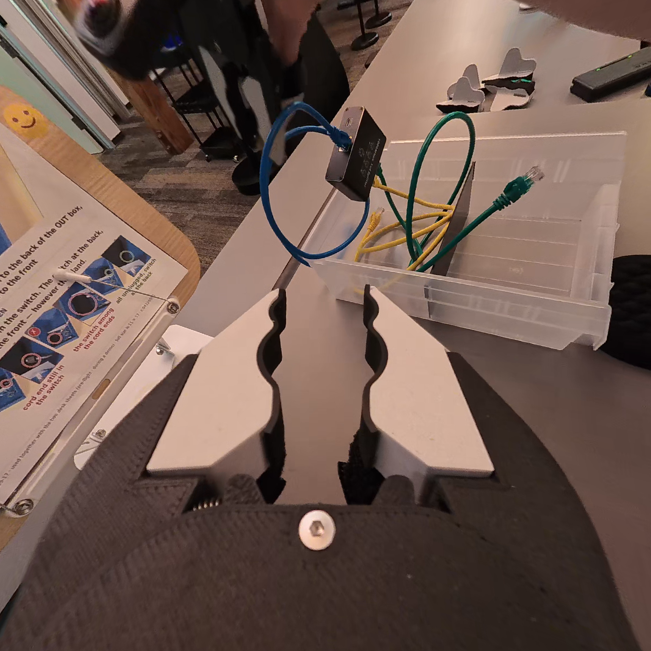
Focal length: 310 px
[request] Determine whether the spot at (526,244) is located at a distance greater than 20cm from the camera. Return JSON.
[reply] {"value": true}
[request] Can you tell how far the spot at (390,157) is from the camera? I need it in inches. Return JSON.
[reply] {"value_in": 16.7}
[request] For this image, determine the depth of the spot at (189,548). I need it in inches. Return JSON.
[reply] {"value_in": 1.9}
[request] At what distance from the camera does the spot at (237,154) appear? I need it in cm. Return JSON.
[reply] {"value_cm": 221.1}
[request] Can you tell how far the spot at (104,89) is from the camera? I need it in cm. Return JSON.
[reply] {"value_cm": 351.0}
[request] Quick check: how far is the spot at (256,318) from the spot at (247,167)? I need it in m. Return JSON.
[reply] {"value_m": 2.204}
